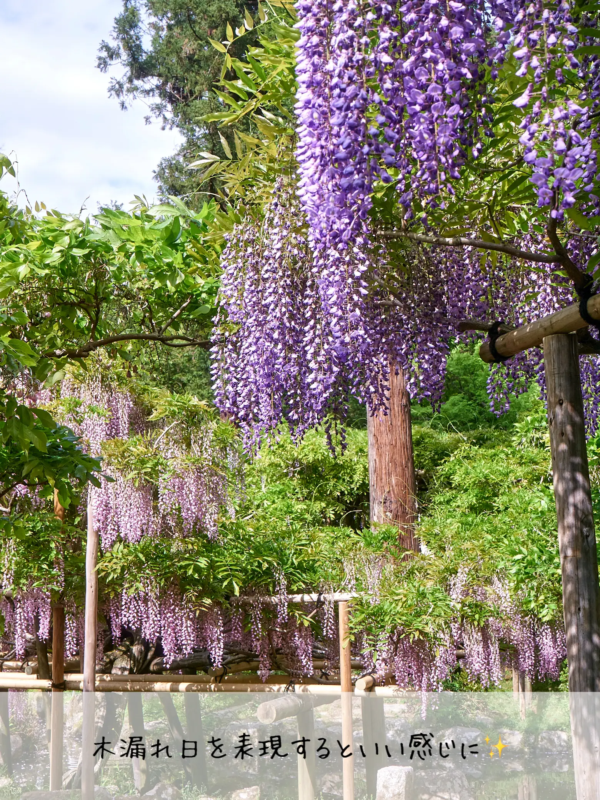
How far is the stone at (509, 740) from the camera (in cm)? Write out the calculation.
Endpoints: (500, 736), (522, 736)
Real span ≈ 26.4 cm
Span in pixels = 522 - 500 = 22 px
Focal length ≈ 770 px
Depth = focal length × real span / span in pixels = 770 × 26.4 / 22 = 924.0 cm
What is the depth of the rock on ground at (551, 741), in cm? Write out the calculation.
Endpoints: (537, 742), (569, 742)
Real span ≈ 35.5 cm
Span in pixels = 569 - 537 = 32 px
Depth = focal length × real span / span in pixels = 770 × 35.5 / 32 = 854.2 cm
